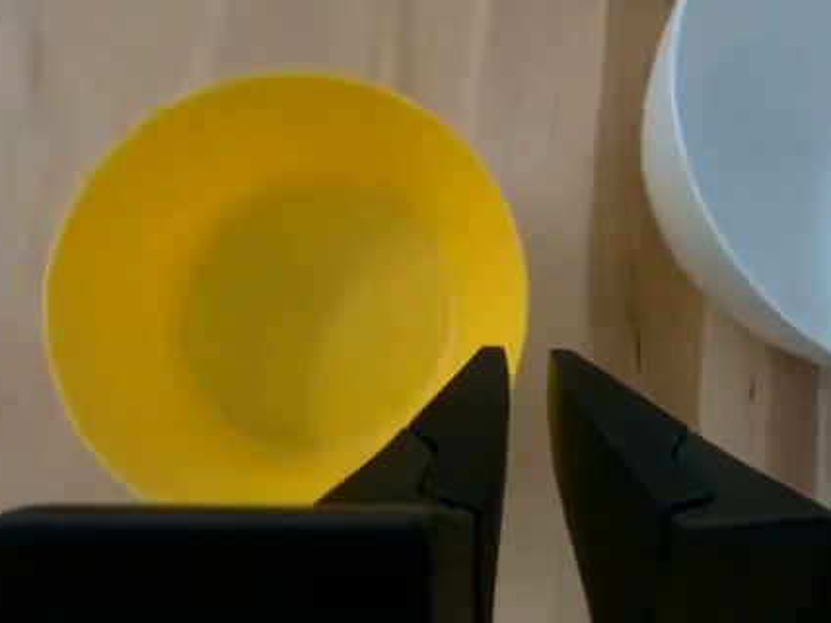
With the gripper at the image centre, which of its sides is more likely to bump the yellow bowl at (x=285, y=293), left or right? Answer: left
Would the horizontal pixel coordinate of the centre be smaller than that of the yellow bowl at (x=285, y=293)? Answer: no
